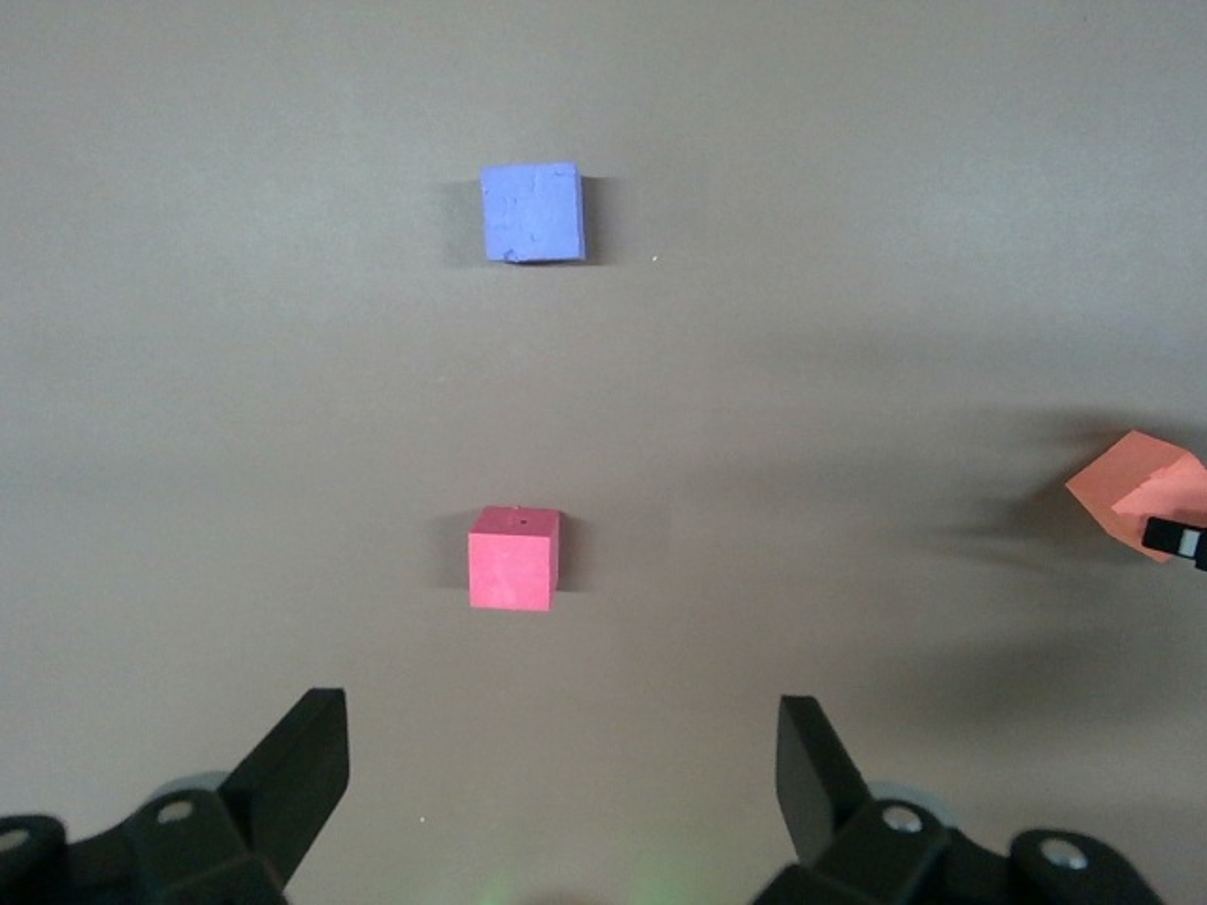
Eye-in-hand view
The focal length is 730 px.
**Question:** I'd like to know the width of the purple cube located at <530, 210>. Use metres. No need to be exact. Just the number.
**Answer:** 0.06

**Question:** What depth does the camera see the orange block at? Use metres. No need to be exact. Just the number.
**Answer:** 0.50

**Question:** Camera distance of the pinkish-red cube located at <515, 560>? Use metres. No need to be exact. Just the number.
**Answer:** 0.53

